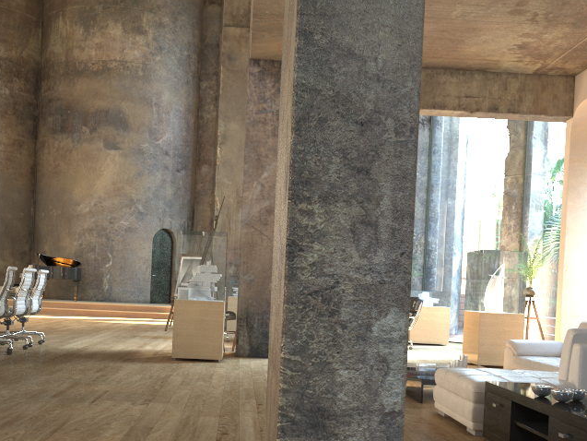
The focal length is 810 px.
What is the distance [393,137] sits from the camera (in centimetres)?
289

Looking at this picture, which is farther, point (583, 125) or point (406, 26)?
point (583, 125)

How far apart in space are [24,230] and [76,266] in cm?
318

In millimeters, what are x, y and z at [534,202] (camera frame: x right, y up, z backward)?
(7629, 533, -26285)

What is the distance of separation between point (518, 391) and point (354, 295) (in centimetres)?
215

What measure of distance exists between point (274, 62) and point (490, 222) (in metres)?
23.0

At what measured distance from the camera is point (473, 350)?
1082 cm

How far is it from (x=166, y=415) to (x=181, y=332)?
4.14 meters

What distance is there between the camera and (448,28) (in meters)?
9.26

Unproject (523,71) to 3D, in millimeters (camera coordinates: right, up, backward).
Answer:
(2962, 1895, -10842)

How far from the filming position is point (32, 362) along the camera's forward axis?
8.43m

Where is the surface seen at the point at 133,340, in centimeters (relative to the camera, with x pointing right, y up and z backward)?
(-250, -187, -1242)

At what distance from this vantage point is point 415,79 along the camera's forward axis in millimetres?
2916

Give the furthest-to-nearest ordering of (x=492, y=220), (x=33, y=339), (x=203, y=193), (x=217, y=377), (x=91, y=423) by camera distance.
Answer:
(x=492, y=220)
(x=203, y=193)
(x=33, y=339)
(x=217, y=377)
(x=91, y=423)

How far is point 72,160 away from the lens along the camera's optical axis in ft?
78.7

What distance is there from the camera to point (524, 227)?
2591 centimetres

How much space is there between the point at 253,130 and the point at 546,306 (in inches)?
852

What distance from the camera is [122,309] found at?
70.2 ft

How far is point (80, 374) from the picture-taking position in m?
7.54

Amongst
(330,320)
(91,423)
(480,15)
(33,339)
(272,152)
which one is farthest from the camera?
(33,339)

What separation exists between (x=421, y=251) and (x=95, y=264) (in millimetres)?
10661

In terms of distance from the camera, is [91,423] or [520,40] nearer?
[91,423]

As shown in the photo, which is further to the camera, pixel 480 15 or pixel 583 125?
pixel 583 125
